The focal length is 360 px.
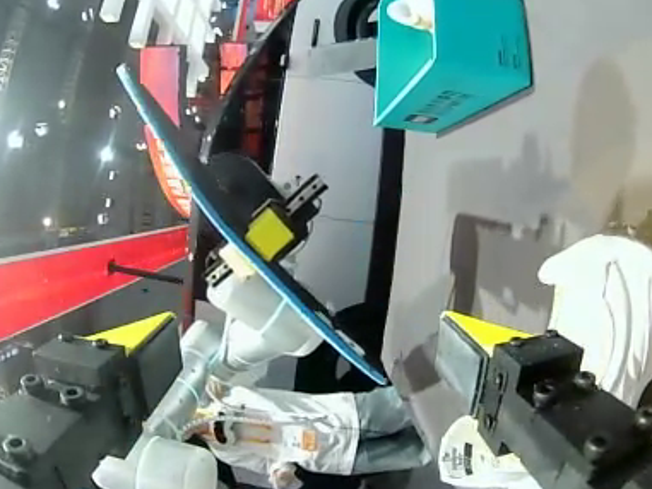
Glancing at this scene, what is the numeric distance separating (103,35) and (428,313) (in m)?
7.063

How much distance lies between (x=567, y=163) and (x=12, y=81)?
6.285 metres

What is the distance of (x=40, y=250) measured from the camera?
472.6 cm

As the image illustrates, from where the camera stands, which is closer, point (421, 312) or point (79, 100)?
point (421, 312)

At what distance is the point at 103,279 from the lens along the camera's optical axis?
6.077 metres

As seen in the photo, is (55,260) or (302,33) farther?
(55,260)

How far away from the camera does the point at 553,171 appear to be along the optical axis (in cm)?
34.4

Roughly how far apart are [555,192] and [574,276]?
7.88 inches

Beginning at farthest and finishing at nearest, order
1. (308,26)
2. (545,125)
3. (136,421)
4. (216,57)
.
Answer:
(216,57) > (308,26) > (545,125) > (136,421)

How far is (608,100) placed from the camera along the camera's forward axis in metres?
0.244

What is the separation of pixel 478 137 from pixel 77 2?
6.802m

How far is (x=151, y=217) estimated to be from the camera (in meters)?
6.852

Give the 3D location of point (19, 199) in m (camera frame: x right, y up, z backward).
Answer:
(-4.797, 0.503, -4.182)

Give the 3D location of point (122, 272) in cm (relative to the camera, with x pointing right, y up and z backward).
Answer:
(-395.3, -67.1, -632.3)

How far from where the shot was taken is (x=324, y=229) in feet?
8.819

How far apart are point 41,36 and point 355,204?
5.519 meters

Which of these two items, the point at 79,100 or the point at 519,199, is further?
the point at 79,100

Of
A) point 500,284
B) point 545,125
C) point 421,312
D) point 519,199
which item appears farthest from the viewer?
point 421,312

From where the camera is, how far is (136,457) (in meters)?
0.413

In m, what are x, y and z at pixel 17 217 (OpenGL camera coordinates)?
(-4.842, 0.203, -4.212)

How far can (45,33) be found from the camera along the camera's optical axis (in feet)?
12.106

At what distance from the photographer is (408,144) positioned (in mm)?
950

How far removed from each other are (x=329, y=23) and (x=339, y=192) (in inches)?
54.09
